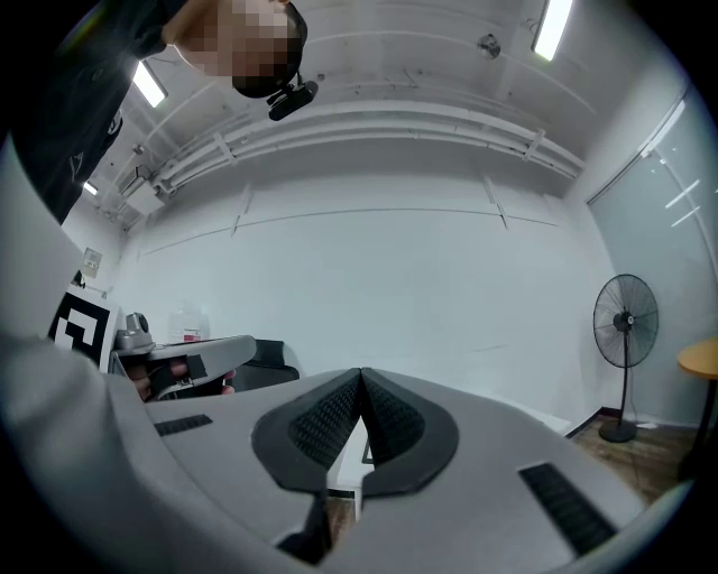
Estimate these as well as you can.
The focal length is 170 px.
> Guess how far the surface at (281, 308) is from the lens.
Close to 44.9 in.
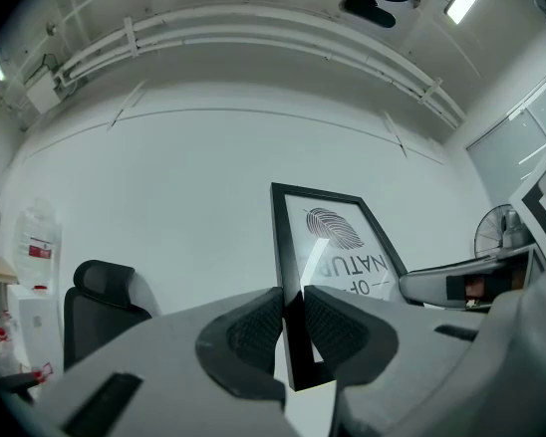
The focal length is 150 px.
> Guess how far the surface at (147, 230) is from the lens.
Close to 23.9 in.
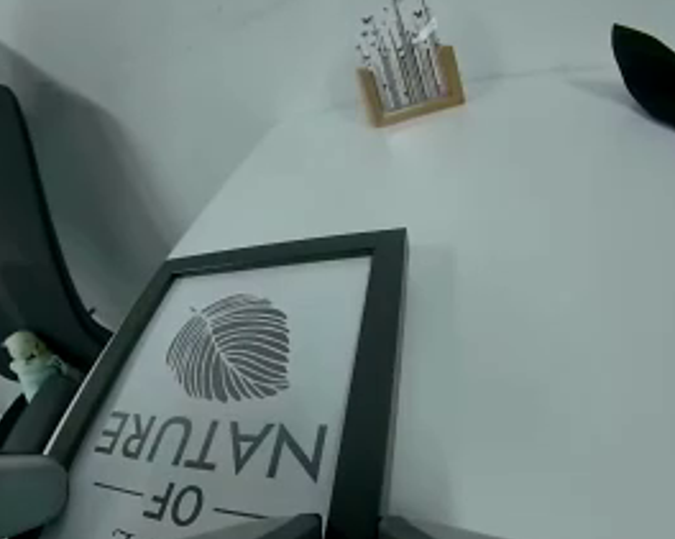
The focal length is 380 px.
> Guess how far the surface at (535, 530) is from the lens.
Close to 3.9 in.
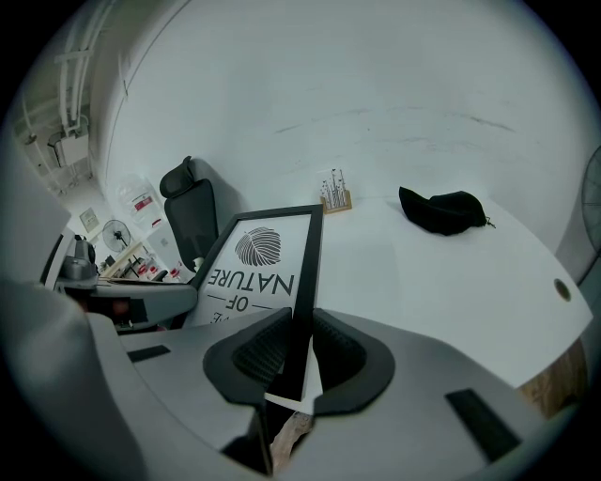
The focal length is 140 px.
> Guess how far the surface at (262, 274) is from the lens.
Close to 5.7 in.
